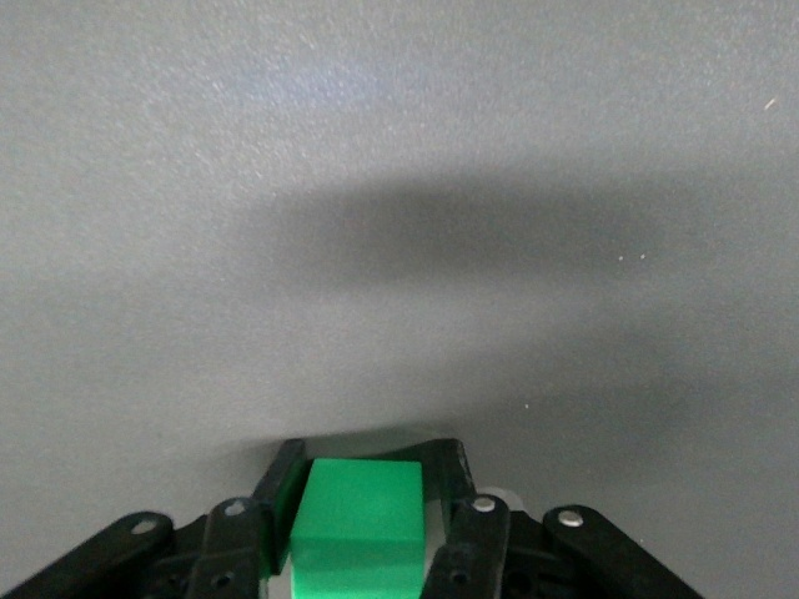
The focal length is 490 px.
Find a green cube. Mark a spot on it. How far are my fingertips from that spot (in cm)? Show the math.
Where the fingertips would meet: at (373, 487), depth: about 16.4 cm
Green cube: at (356, 521), depth: about 12.7 cm
Ahead = object depth - fingertip depth = 12.7 - 16.4 = -3.7 cm
Right of the fingertips: about -0.2 cm
Down from the fingertips: about -0.5 cm
Total distance = sqrt(ahead^2 + right^2 + down^2) = sqrt((-3.7)^2 + (-0.2)^2 + (-0.5)^2) = 3.7 cm
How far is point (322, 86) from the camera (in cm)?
12.4
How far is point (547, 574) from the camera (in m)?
0.104
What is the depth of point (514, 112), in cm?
12.5
